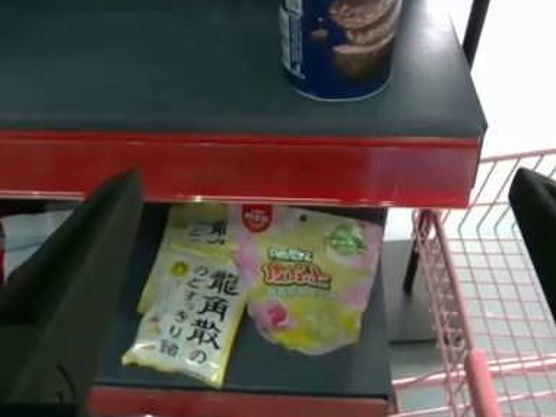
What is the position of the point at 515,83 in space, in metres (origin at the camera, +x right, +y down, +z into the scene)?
(0.978, -0.514, 1.941)

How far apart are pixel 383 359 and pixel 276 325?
143 mm

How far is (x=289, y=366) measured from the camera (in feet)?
1.977

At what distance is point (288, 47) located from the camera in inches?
10.05

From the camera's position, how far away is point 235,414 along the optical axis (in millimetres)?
605

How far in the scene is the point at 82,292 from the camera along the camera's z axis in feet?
0.292

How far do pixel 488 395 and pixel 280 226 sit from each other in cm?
25.5

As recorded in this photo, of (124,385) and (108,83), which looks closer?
(108,83)

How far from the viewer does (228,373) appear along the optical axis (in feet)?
1.972

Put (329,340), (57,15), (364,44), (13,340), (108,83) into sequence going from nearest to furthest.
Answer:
(13,340)
(364,44)
(108,83)
(57,15)
(329,340)

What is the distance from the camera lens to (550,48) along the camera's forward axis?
2.071 metres

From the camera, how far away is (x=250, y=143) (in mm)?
258

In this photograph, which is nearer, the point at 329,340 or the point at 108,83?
the point at 108,83

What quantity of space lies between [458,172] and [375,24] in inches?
3.54

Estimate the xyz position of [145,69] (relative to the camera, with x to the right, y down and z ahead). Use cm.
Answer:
(-8.4, -8.8, 30.3)

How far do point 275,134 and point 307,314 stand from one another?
350mm

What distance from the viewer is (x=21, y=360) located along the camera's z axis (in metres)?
0.071

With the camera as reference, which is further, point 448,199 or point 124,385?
point 124,385

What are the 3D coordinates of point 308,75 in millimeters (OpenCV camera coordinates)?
(16, -72, 257)

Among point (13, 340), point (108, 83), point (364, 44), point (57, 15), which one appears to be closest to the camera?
point (13, 340)

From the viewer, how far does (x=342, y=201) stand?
0.876ft

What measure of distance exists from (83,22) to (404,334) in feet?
3.288

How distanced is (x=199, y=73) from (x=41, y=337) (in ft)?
0.803
